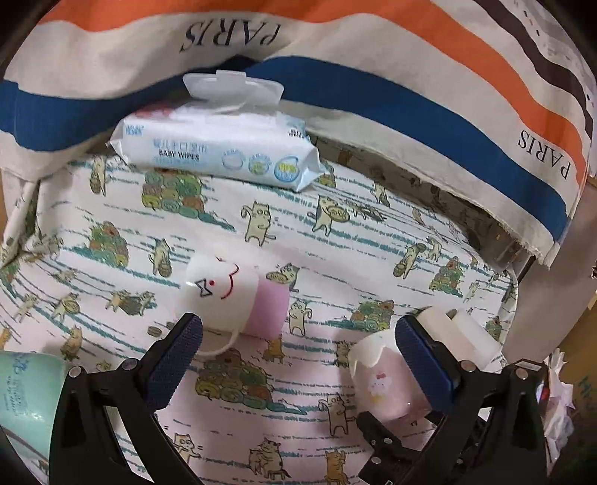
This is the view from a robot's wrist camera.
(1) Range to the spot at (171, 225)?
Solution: 23.4 cm
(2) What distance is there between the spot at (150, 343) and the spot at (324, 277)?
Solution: 21.9 cm
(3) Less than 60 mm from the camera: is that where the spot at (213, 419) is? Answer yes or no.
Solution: no
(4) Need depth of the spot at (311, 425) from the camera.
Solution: 17.8 cm
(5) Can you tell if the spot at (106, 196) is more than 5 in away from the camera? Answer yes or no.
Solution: yes
